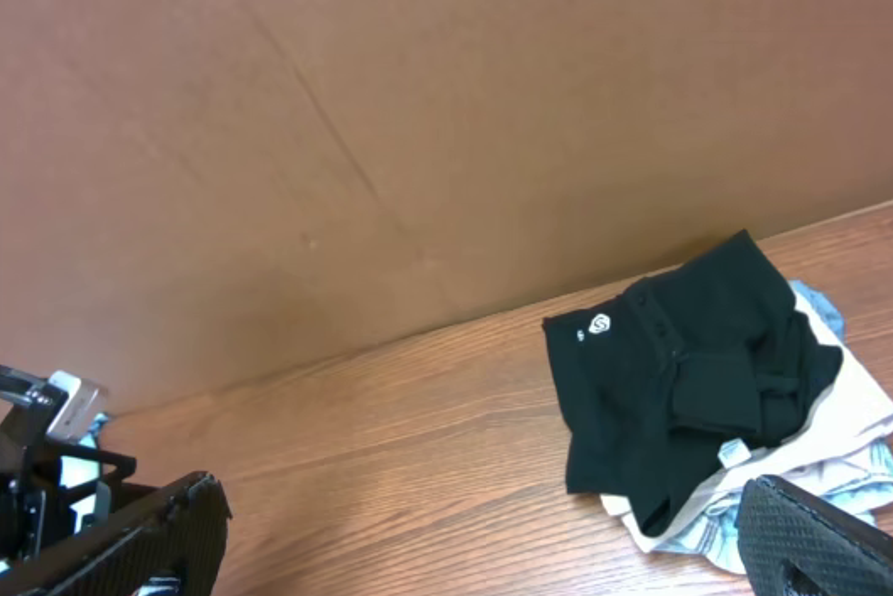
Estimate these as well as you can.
remaining stroke from the fingertips to the black cloth near (x=706, y=370) ... 33 cm
left or right from the fingertips to the black cloth near (x=706, y=370) ... right
